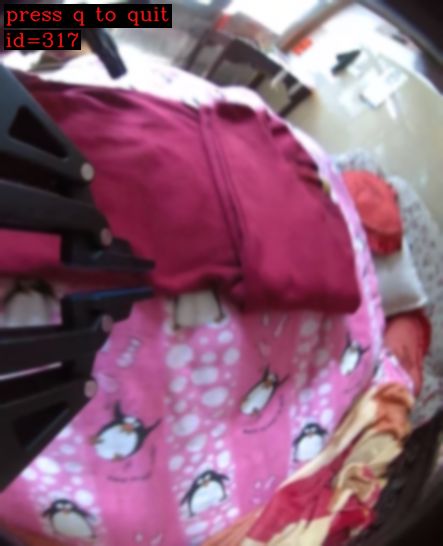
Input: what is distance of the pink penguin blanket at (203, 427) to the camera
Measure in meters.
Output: 0.148
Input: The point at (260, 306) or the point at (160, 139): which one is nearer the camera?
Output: point at (260, 306)
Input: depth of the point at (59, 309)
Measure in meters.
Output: 0.118
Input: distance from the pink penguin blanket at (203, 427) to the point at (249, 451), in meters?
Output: 0.065
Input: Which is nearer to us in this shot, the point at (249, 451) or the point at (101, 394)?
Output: point at (101, 394)
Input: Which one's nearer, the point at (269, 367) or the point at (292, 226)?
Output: point at (269, 367)
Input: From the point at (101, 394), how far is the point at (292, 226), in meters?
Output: 0.232
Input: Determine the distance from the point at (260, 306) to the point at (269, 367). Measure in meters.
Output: 0.066
